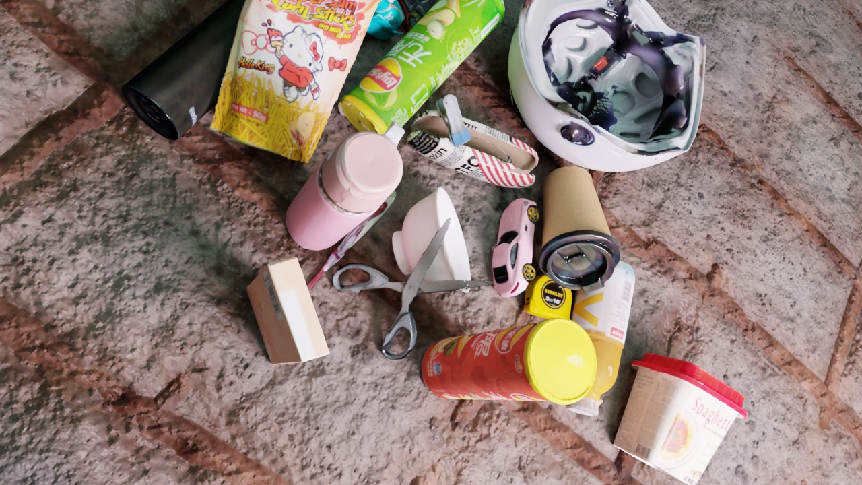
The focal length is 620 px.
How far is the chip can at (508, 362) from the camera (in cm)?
60.4
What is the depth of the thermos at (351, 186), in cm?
58.8
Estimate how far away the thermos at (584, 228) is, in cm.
74.1
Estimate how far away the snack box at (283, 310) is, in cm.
56.1
